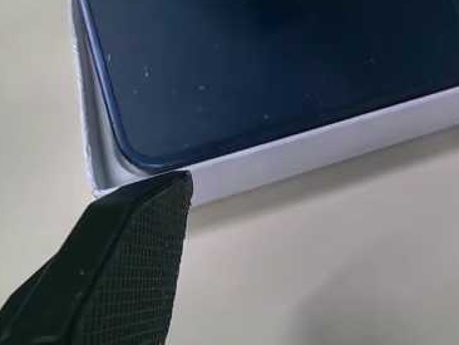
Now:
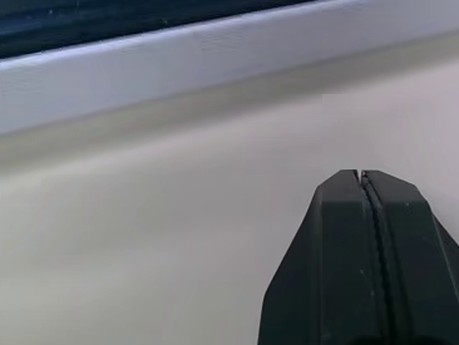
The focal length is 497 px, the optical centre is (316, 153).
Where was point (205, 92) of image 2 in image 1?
[355, 166]
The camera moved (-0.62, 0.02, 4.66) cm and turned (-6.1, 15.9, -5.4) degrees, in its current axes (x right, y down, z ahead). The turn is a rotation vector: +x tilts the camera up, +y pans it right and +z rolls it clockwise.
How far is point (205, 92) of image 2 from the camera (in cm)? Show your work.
Same point in image 1: (355, 166)
Lens distortion: small
Without the rotation = (355, 166) rotated by (6.1, -15.9, 5.4) degrees = (217, 110)
Disparity in y = 110 − 92 = 18 px
Pixels from centre = 110 − 153 = -43 px
Depth = (focal length × move down − pixels from centre × move ahead) / disparity = (497 × 0.02 − (-43) × 4.66) / 18 = (9.94 − (-200.38)) / 18 = 210.32 / 18 = 11.7 cm
